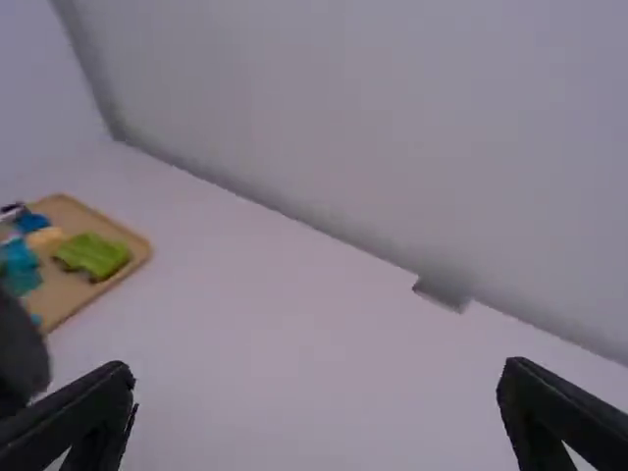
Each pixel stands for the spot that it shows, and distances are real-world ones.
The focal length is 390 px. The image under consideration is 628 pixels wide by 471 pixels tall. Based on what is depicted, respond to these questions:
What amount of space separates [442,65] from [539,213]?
17.9 cm

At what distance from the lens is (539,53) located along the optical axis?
320mm

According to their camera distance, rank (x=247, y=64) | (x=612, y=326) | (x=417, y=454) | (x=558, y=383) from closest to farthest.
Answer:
(x=558, y=383) → (x=417, y=454) → (x=612, y=326) → (x=247, y=64)

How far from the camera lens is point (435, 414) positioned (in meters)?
0.366

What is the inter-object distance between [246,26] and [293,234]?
281mm

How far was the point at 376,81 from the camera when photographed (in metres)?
0.420

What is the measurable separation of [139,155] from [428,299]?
0.615 metres

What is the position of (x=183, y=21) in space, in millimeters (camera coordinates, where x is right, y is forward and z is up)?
(-187, 540, 310)

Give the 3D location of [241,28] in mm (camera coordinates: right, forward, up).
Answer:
(-94, 488, 270)

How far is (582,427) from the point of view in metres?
0.066

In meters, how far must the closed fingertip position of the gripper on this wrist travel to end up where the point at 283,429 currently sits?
0.301

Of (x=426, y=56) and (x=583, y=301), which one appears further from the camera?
(x=583, y=301)

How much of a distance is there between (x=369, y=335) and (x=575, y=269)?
0.747 ft

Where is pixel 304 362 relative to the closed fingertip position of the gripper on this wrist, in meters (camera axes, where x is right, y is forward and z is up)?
(-0.012, 0.316, -0.096)

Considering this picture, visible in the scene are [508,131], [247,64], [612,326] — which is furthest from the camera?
[247,64]

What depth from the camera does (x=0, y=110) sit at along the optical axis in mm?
654

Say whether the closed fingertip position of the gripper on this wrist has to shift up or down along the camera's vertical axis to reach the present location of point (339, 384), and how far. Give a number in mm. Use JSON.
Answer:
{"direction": "down", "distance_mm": 112}

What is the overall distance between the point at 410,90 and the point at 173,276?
14.59 inches

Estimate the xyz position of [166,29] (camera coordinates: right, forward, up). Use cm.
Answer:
(-22.2, 57.0, 31.4)

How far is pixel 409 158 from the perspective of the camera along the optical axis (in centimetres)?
44.7

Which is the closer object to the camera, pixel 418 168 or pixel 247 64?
pixel 418 168

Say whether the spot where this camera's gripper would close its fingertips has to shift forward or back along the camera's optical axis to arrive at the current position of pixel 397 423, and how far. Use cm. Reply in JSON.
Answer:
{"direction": "forward", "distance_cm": 26.5}

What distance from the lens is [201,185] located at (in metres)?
0.673

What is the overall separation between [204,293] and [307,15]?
349 millimetres

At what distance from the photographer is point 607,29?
28.8 cm

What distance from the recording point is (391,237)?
53.0cm

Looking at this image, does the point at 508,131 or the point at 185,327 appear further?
the point at 185,327
